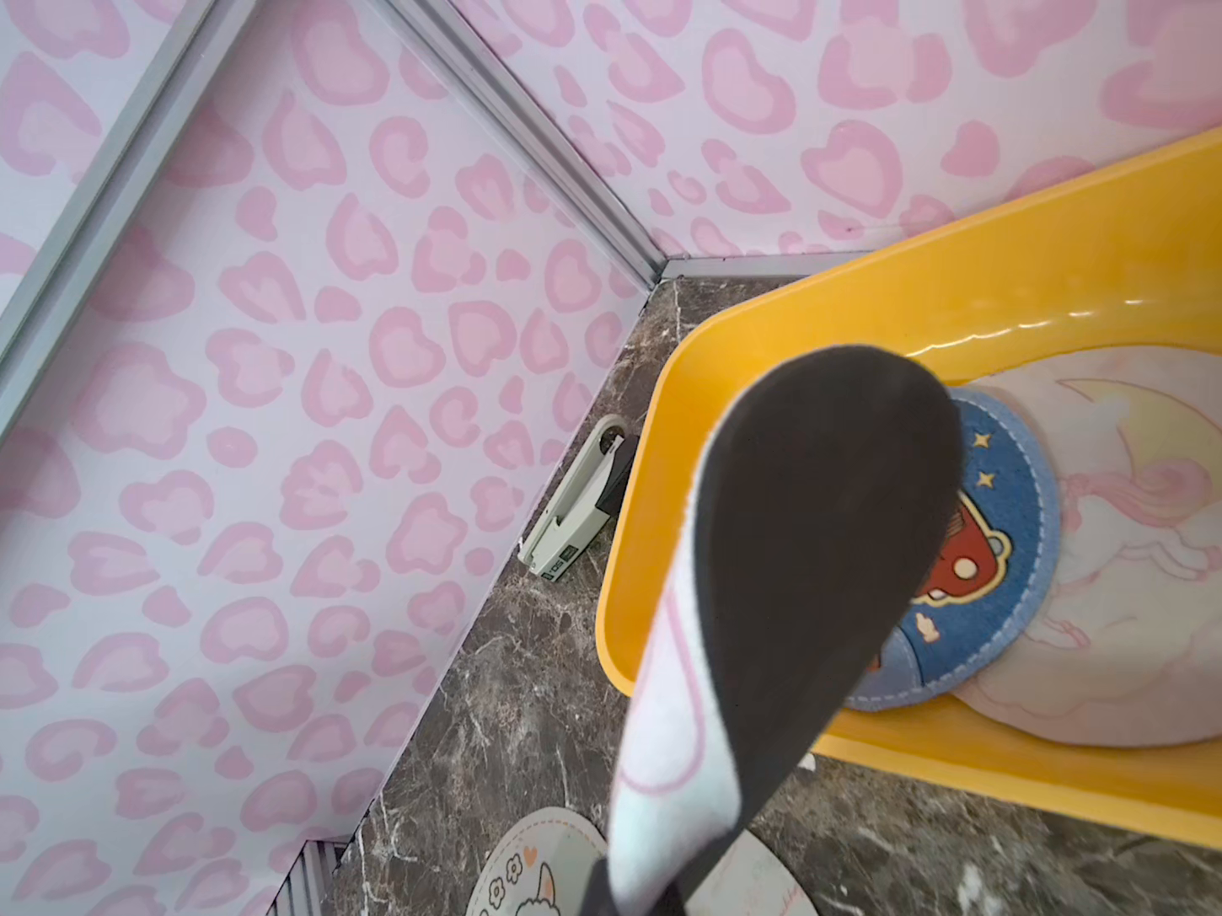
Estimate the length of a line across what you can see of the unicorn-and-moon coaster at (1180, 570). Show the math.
True size ≈ 16.2 cm
Edge pixels: (1171, 744), (1192, 351)
Size in the image = √((1192 - 1171)² + (744 - 351)²) = 394 px
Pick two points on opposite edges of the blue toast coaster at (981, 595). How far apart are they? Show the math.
True size ≈ 13.6 cm
Edge pixels: (929, 698), (1023, 422)
Size in the image = √((1023 - 929)² + (698 - 422)²) = 292 px
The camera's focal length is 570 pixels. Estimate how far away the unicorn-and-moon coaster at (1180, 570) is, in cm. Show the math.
Depth = focal length · true size / size in the image = 570 · 16.2 / 394 = 23.4 cm
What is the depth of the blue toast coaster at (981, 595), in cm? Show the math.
Depth = focal length · true size / size in the image = 570 · 13.6 / 292 = 26.5 cm
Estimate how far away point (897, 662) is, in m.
0.28
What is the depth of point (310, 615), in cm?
57.5
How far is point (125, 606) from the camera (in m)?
0.49
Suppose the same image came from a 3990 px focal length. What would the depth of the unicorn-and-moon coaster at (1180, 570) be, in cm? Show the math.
Depth = focal length · true size / size in the image = 3990 · 16.2 / 394 = 164.1 cm
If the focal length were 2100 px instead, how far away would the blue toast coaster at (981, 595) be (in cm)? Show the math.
Depth = focal length · true size / size in the image = 2100 · 13.6 / 292 = 97.8 cm
